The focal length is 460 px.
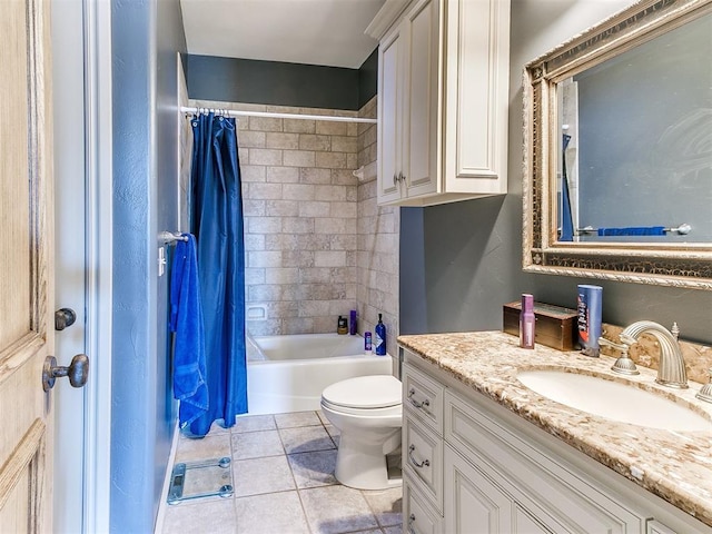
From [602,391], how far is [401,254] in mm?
1735

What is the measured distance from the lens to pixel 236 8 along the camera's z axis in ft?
9.21

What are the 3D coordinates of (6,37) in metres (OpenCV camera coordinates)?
(-0.46, -0.30, 0.61)

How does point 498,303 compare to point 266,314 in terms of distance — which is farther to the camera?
point 266,314

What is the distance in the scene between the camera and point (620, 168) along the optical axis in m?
1.33

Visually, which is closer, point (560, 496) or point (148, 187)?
point (560, 496)

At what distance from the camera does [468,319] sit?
2.03 meters

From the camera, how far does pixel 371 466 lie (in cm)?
221

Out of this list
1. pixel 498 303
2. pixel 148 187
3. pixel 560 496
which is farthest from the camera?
pixel 498 303

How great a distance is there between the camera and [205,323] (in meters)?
2.88

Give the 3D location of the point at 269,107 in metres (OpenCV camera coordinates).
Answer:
(-0.68, -1.26, 3.66)

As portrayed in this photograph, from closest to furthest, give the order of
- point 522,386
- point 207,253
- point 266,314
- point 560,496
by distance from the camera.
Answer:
1. point 560,496
2. point 522,386
3. point 207,253
4. point 266,314

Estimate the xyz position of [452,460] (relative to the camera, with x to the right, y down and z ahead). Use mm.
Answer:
(262, 526, 1259)

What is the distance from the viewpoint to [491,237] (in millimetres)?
1871

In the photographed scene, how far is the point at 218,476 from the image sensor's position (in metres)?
2.29

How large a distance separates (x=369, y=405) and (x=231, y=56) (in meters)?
2.87

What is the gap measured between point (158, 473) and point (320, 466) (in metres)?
0.84

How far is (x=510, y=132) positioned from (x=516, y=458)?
121 cm

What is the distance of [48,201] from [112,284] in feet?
2.62

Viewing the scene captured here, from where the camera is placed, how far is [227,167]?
3.00 metres

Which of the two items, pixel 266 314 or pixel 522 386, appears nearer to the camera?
pixel 522 386

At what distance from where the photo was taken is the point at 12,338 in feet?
2.13

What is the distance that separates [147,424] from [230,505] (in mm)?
722
